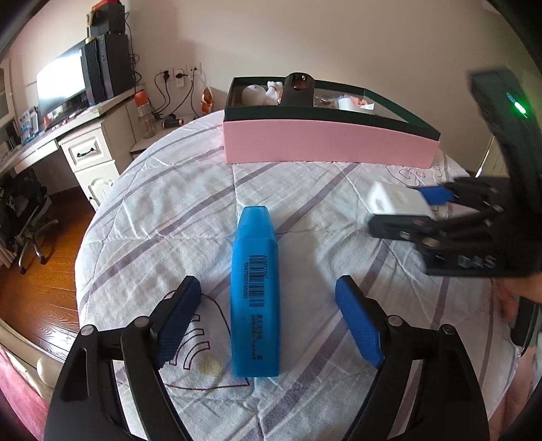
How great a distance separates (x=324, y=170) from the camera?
7.78 inches

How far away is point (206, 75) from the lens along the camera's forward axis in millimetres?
964

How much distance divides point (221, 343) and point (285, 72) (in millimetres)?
1348

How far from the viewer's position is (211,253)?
0.414ft

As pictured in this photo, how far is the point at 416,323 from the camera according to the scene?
0.299 feet

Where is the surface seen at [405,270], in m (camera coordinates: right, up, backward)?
(0.096, -0.033, -0.118)

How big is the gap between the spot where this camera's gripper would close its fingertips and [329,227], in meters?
0.057

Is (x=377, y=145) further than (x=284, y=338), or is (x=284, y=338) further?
(x=377, y=145)

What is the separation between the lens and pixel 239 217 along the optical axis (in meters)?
0.149

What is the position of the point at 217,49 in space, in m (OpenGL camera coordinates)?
(-0.275, 0.986, -0.856)

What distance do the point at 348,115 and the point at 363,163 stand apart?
0.204 ft

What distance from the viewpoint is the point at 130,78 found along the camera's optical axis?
2.529 ft

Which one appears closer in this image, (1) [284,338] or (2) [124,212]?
(1) [284,338]

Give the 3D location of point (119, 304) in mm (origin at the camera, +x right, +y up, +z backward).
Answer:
(-89, -49, -96)

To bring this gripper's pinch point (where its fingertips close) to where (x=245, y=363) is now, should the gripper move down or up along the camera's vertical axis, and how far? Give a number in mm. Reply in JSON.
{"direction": "down", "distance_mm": 26}

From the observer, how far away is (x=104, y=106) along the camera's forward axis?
570 mm

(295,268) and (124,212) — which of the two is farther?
(124,212)

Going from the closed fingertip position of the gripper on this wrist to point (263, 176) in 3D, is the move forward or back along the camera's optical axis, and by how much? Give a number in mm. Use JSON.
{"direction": "forward", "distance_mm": 55}

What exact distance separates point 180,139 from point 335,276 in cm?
24.3

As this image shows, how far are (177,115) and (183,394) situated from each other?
4.538 ft

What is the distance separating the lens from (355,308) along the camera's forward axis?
0.082 meters

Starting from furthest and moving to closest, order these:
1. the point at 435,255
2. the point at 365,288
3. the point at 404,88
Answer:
the point at 404,88 > the point at 365,288 > the point at 435,255

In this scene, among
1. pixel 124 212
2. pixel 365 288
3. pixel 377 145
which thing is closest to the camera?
pixel 365 288

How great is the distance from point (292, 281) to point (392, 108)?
0.353 meters

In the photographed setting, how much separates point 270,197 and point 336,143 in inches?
3.89

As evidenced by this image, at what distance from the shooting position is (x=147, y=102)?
0.790 metres

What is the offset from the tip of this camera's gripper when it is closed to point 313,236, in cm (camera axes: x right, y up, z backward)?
(3.2, 2.6, -0.8)
